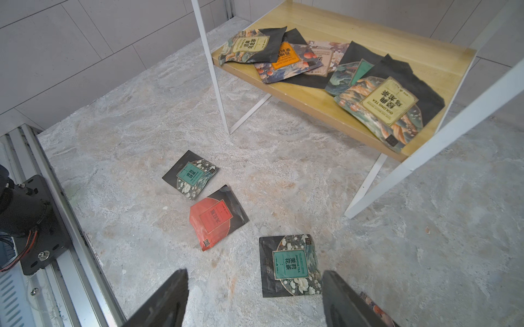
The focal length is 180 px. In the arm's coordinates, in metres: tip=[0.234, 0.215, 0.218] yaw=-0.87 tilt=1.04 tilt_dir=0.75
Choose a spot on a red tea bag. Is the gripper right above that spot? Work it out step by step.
Red tea bag: pixel (216, 218)
Where the gripper would land: (267, 292)
Error right in the image ~ -0.085 m
Error up in the image ~ 0.102 m
Image right, in the arm's axes = (cos(yaw), sin(yaw)) = (cos(-0.87), sin(-0.87)) = (0.645, -0.764)
Image up, in the arm's axes = (-sin(yaw), cos(yaw)) = (0.764, 0.645)
Move = error right * image right + error up * image up = -0.085 * (0.645, -0.764) + 0.102 * (0.764, 0.645) = (0.023, 0.131) m
Goal = tip + move = (0.234, 0.215) + (0.023, 0.131) = (0.257, 0.346) m
Distance to move = sqrt(0.023**2 + 0.131**2) = 0.133 m
Lined up (within 0.02 m)? 0.133 >= 0.02, so no
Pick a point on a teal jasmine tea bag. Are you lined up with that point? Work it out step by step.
Teal jasmine tea bag: pixel (289, 265)
Where the gripper would land: (267, 292)
Error right in the image ~ 0.036 m
Error up in the image ~ 0.034 m
Image right, in the arm's axes = (cos(yaw), sin(yaw)) = (cos(-0.87), sin(-0.87)) = (0.645, -0.764)
Image up, in the arm's axes = (-sin(yaw), cos(yaw)) = (0.764, 0.645)
Move = error right * image right + error up * image up = 0.036 * (0.645, -0.764) + 0.034 * (0.764, 0.645) = (0.049, -0.006) m
Goal = tip + move = (0.234, 0.215) + (0.049, -0.006) = (0.283, 0.209) m
Distance to move = sqrt(0.049**2 + (-0.006)**2) = 0.049 m
Lined up (within 0.02 m)? 0.049 >= 0.02, so no
